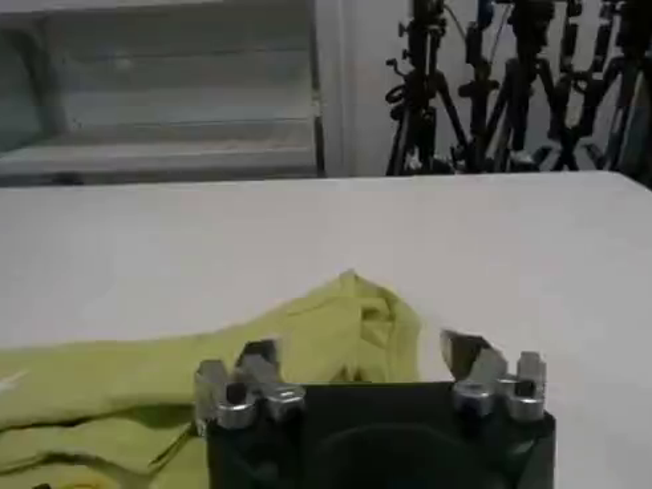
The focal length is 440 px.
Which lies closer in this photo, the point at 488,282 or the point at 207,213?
the point at 488,282

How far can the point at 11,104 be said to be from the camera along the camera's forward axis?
1.355 m

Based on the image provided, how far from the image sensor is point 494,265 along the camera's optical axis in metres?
0.398

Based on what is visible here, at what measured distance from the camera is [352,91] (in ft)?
5.001

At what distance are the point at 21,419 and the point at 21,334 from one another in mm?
120

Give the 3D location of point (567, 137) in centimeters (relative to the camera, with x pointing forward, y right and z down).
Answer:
(122.1, 69.6, -30.8)

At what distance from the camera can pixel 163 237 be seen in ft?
1.681

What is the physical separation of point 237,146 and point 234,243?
74.4cm

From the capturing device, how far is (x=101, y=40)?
4.602ft

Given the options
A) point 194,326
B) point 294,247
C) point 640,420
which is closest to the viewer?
point 640,420

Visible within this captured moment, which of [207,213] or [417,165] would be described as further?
[417,165]

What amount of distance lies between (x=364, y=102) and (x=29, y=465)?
1.466 metres

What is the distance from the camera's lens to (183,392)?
0.271 meters

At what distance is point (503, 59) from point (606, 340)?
1.073m

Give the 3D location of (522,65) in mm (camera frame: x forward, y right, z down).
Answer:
(1092, 502, -455)

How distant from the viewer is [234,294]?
390 mm

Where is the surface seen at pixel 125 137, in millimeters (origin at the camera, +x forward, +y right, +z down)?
(1338, -588, -314)

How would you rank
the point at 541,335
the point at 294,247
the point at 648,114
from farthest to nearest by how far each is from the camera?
the point at 648,114
the point at 294,247
the point at 541,335

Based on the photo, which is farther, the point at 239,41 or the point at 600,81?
the point at 239,41

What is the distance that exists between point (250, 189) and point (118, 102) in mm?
1085

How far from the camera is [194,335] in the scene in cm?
33.1

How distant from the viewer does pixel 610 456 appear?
214 mm

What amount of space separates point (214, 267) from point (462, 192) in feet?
1.088
